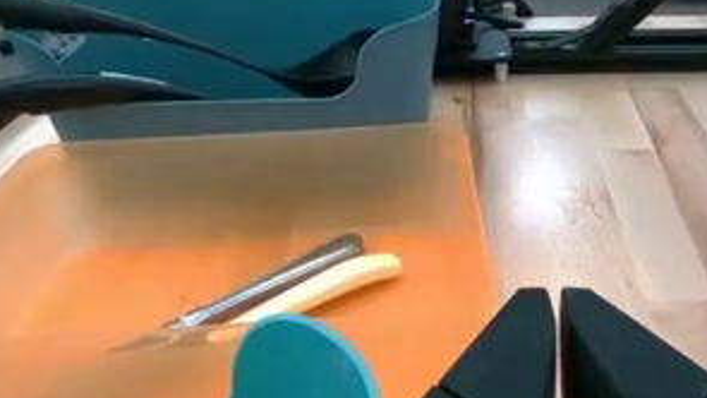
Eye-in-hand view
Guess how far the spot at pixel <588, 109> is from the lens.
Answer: 63.9 centimeters
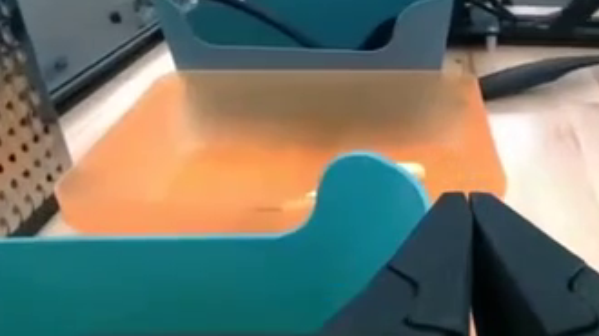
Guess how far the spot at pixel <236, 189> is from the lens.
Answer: 46.2 centimeters
